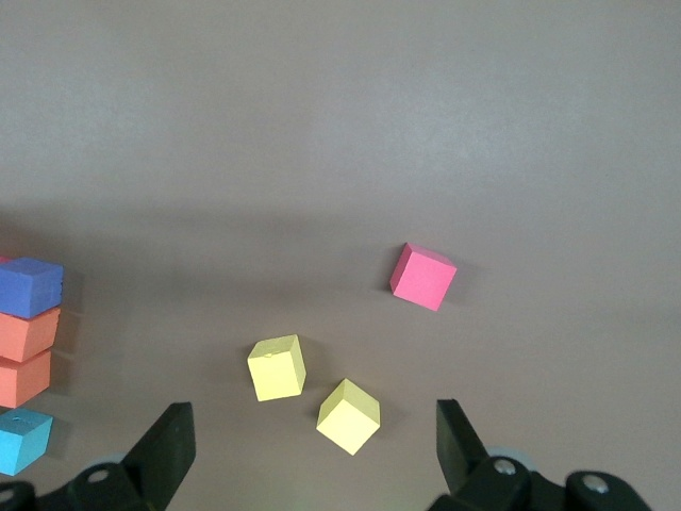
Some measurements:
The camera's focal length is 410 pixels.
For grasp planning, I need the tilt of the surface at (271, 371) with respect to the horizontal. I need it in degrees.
Around 2°.

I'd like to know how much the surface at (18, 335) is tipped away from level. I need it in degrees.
Around 8°.

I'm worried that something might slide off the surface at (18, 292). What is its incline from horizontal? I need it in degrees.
Around 5°.

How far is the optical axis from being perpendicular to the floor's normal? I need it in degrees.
Around 78°.

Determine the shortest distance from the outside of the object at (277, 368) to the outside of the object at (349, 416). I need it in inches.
Around 1.6 inches.

